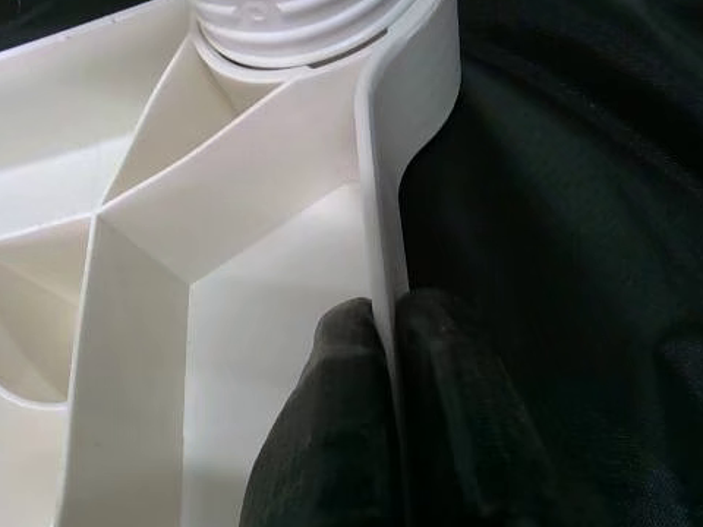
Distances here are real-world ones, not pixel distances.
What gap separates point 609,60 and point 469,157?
0.035 meters

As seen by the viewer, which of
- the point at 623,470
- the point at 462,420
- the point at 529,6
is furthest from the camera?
the point at 529,6

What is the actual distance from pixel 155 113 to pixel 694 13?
11.9 cm

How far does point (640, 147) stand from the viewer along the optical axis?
4.62 inches

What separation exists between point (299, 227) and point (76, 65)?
0.198 feet

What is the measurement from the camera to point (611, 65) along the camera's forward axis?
123mm

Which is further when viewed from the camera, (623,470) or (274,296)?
(274,296)

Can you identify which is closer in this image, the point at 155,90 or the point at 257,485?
the point at 257,485

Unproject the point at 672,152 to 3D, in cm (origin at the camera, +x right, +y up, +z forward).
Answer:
(6.2, 2.1, 11.6)

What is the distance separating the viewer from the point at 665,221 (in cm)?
11.0

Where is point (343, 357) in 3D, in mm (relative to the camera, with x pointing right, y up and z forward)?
(-1, -11, 68)

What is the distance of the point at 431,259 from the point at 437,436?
2.26 inches

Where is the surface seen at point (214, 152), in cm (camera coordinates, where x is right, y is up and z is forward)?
(-2.8, 2.2, 12.1)

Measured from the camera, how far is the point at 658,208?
112 mm

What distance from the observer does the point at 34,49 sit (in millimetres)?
129

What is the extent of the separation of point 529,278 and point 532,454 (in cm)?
5.6

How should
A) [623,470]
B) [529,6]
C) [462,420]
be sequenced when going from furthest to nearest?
[529,6] > [623,470] > [462,420]

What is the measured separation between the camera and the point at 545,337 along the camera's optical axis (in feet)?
0.347

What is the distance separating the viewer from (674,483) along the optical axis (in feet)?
0.304

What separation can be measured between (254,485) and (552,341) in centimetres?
6.3

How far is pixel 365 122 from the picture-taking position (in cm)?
10.0

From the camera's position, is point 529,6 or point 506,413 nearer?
point 506,413

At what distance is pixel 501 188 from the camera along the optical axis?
119mm
